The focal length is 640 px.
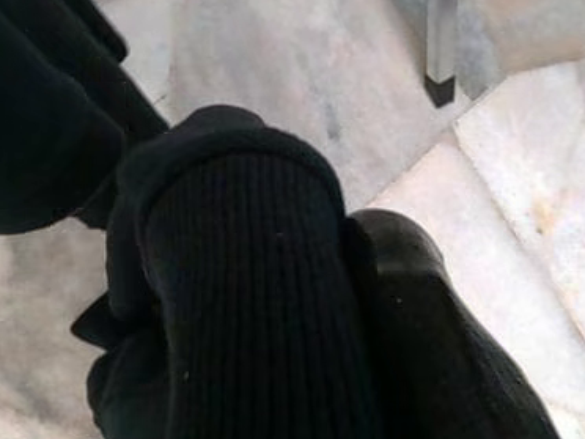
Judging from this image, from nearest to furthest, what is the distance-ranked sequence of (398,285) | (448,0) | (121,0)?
(398,285)
(448,0)
(121,0)

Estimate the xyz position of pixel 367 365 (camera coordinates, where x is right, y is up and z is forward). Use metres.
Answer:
(0.007, -0.014, 0.061)

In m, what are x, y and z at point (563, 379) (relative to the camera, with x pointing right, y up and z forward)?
(0.273, -0.163, 0.667)

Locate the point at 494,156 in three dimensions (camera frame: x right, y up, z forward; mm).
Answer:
(206, 64, 684)

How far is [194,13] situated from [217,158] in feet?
2.128

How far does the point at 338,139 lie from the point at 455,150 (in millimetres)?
120

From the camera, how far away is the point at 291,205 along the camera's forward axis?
6.7 centimetres

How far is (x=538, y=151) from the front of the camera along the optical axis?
27.13 inches

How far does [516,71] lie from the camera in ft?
2.283

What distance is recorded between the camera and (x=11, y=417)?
59.7cm

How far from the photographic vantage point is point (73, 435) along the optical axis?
1.972ft

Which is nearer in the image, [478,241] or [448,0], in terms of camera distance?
[448,0]

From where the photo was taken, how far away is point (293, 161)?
7.1 centimetres

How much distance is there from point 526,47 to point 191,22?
351 millimetres

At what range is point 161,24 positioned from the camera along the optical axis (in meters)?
0.670

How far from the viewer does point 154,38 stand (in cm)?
66.8

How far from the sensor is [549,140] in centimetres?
69.2

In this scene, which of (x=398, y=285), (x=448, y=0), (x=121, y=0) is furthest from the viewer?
(x=121, y=0)

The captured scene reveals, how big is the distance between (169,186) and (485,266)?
639 mm

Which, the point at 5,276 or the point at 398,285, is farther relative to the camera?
the point at 5,276

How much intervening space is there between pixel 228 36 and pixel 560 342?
46.3cm

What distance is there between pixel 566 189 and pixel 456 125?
5.16 inches
